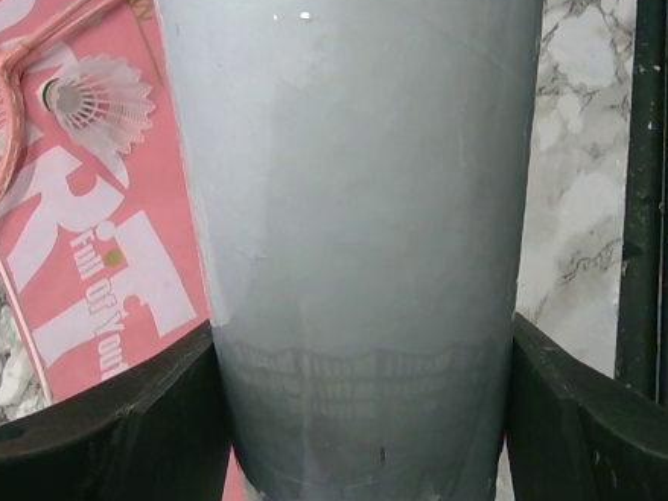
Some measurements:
The distance from the camera to the surface at (190, 335) is 13 cm.
The camera sees the tube at (364, 183) at a depth of 8 cm.
Between the surface at (131, 227) and the surface at (504, 495), the one lying at greater depth is the surface at (131, 227).
Seen from the camera, the surface at (204, 238) lies at a depth of 10 cm.
In this image, the depth of the surface at (96, 270) is roughly 39 cm.
The z-distance from the camera to the surface at (233, 66) is 8 cm.
The estimated distance from the surface at (204, 238) to the surface at (96, 270) is 32 cm.
As far as I can tell, the surface at (352, 128) is 8 cm from the camera.
